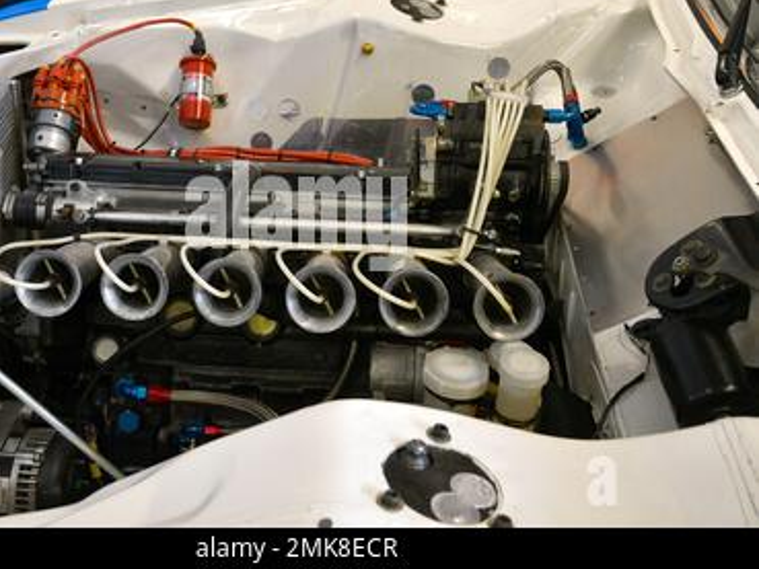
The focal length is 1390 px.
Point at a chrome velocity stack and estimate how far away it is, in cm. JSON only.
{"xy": [515, 296], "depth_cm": 165.5}
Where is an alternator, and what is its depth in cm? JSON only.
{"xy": [7, 465], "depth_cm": 165.9}
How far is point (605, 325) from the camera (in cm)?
166.7
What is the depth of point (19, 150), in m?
1.916
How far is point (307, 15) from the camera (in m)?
2.117
